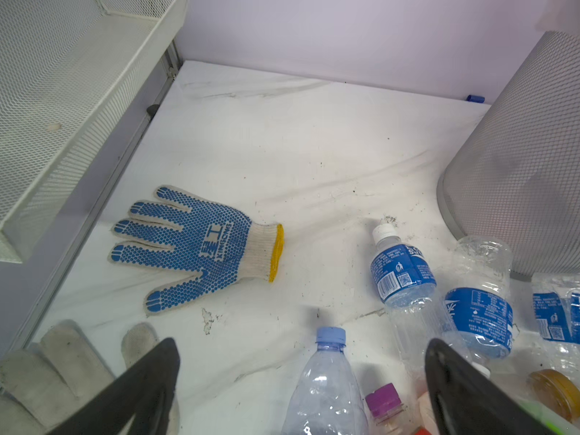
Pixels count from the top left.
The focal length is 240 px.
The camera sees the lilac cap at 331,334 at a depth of 24.8 cm.
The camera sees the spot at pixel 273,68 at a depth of 54.7 cm.
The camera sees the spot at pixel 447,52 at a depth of 46.8 cm.
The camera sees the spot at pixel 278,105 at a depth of 47.0 cm.
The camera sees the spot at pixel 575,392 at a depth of 22.2 cm.
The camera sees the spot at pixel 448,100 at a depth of 50.5 cm.
